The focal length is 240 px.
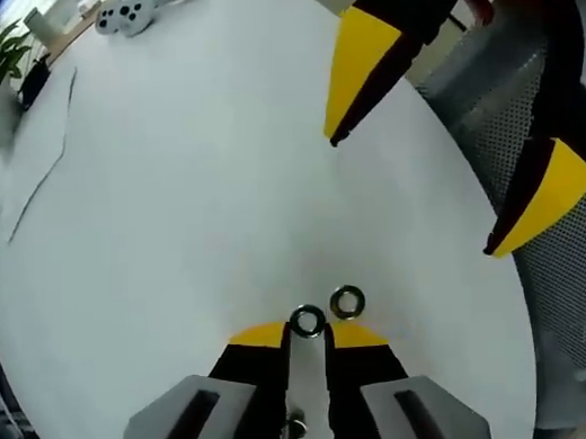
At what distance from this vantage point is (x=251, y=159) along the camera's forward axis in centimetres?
14.3

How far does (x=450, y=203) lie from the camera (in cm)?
12.9

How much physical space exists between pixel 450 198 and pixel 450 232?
22 mm

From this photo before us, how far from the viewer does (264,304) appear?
0.13 meters

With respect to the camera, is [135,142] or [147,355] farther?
[135,142]

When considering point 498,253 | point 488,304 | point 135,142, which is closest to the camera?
point 498,253

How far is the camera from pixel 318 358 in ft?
0.40

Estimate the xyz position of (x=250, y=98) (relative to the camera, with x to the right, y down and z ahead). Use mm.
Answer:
(-31, -85, 152)

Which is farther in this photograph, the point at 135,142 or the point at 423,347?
the point at 135,142

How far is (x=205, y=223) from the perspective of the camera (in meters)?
0.14

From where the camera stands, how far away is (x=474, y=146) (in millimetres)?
131

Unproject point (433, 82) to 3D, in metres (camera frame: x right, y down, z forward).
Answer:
(0.105, -0.104, 0.136)

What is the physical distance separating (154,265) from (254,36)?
20.3 centimetres

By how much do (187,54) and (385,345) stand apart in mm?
261

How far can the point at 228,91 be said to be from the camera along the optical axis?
6.10 inches

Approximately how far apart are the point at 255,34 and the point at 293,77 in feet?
0.24

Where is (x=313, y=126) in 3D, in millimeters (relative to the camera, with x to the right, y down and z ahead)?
(13, -59, 144)

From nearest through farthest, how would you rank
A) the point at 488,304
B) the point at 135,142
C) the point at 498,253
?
the point at 498,253 < the point at 488,304 < the point at 135,142

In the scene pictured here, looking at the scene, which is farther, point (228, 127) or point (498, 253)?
point (228, 127)

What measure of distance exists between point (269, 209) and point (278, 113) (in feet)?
0.22

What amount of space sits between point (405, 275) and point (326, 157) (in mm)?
85

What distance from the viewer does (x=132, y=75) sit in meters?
0.17

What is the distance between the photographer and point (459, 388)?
106mm
